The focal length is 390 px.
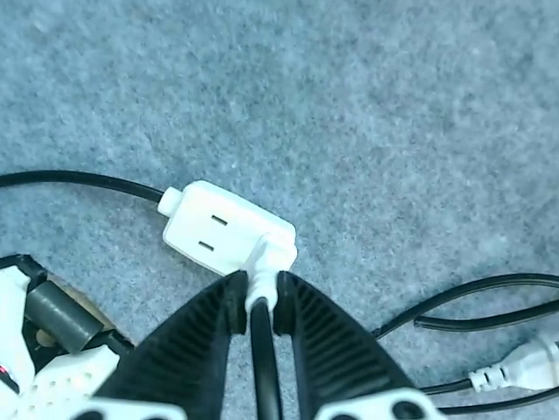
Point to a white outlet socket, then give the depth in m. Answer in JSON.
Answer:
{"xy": [214, 229], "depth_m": 0.154}

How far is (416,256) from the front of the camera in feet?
0.562

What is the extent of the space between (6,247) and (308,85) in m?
0.154

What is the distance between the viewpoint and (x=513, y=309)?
174 millimetres

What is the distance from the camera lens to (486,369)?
17.8 cm

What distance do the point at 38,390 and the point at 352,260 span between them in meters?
0.146

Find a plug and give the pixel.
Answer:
[266,254]

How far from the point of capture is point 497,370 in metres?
0.176

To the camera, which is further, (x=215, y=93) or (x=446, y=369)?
(x=446, y=369)

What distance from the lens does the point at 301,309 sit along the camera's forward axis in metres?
0.108

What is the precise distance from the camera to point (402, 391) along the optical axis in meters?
0.080

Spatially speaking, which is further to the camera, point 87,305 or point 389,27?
point 87,305

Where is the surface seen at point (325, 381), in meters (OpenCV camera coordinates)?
(0.007, 0.036, 0.084)

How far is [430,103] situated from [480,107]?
0.020 metres

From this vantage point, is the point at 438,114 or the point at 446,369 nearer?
the point at 438,114

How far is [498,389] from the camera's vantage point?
0.601 feet

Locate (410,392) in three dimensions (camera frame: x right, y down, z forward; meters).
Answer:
(0.024, 0.037, 0.080)

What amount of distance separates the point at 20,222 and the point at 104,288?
0.047m

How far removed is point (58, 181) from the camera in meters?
0.171
